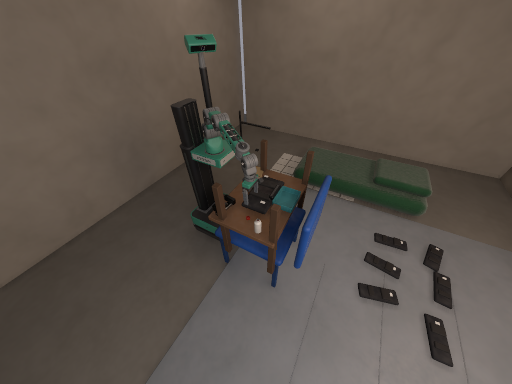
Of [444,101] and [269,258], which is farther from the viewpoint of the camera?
[444,101]

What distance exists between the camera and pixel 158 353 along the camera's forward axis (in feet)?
4.55

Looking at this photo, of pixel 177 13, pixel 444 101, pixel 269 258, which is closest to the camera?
pixel 269 258

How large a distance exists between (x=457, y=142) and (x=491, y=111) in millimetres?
461

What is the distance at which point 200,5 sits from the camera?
2.59 meters

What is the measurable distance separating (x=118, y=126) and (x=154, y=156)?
589 mm

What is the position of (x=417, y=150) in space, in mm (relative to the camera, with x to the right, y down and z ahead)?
(2562, -658, 3076)

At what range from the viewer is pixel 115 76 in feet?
6.56

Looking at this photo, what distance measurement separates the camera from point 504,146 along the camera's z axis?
2.58 metres

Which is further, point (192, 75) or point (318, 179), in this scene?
point (192, 75)

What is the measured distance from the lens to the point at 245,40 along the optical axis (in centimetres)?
332.7

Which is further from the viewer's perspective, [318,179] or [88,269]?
[318,179]

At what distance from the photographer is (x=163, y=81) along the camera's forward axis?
2.47 meters

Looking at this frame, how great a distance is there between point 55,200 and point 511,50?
500.7 cm

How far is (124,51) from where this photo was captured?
2.00 metres

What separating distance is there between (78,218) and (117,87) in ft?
4.82

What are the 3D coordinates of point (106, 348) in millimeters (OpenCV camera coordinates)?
(-1087, 1138, 1410)

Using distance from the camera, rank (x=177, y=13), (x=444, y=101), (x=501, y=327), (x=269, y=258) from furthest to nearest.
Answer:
1. (x=444, y=101)
2. (x=177, y=13)
3. (x=501, y=327)
4. (x=269, y=258)

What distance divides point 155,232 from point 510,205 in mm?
4311

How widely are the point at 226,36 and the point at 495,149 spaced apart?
167.81 inches

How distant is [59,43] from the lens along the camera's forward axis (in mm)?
1589

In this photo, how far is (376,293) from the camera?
161.7cm

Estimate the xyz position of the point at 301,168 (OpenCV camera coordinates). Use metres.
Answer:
(0.627, -0.324, 2.672)
